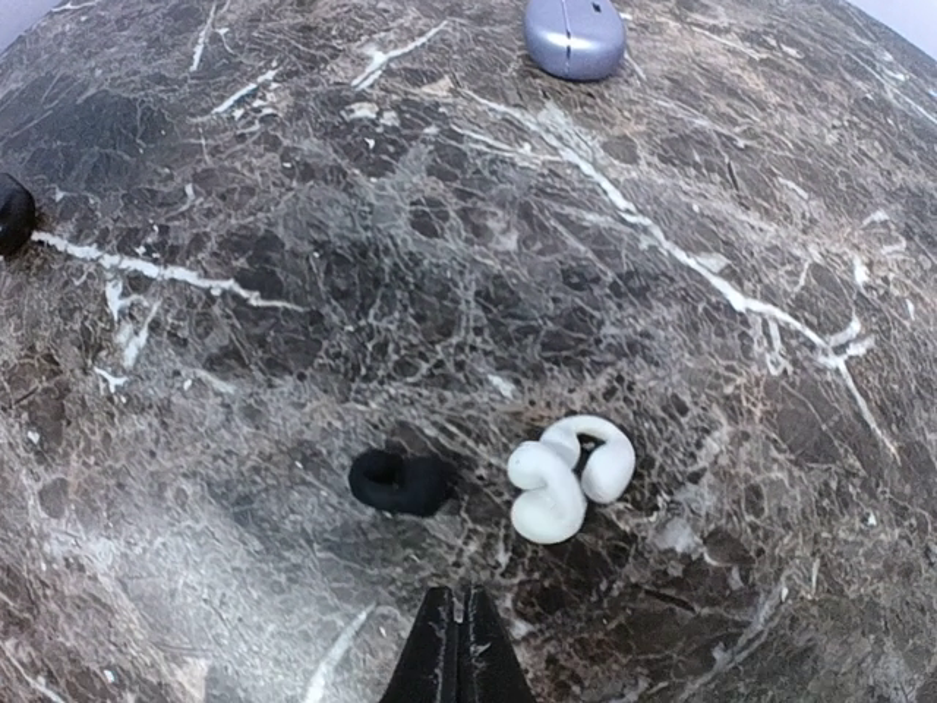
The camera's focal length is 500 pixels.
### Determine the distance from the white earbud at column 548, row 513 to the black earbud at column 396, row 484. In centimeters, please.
4.2 centimeters

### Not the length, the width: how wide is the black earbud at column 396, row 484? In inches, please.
0.6 inches

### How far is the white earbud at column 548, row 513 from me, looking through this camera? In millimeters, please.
123 millimeters

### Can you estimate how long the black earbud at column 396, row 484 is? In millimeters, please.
29 millimeters

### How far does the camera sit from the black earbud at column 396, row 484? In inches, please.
5.2 inches

